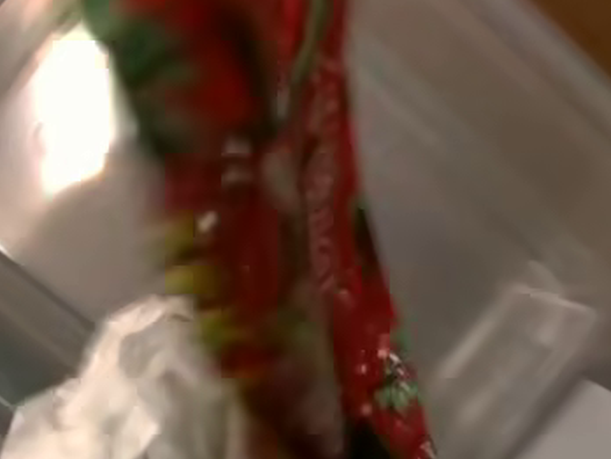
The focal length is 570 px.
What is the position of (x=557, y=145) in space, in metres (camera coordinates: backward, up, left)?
(-0.267, 0.039, -0.115)

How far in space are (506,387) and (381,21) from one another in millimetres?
176

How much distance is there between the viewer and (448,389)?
0.866ft

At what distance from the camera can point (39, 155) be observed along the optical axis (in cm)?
23.8

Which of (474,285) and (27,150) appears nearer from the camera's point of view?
(27,150)

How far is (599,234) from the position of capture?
27.1 centimetres

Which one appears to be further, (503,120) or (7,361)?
(503,120)

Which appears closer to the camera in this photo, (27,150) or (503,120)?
(27,150)

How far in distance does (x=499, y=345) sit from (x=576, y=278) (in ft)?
0.157

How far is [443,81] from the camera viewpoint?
0.852ft

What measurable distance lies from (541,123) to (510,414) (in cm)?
13.5

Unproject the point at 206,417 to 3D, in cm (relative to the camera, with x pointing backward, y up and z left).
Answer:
(-7.5, -2.5, 1.3)

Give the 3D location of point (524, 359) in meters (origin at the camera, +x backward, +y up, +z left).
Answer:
(-0.268, -0.061, -0.102)

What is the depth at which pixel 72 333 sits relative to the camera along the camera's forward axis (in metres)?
0.242

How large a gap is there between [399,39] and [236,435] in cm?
21.9

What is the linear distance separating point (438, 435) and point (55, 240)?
0.634 ft

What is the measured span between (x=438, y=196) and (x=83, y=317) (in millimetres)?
166

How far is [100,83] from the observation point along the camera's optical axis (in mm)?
241

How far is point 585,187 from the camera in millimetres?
270

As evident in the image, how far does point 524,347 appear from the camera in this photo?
268mm

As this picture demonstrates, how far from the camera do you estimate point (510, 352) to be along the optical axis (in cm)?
26.7
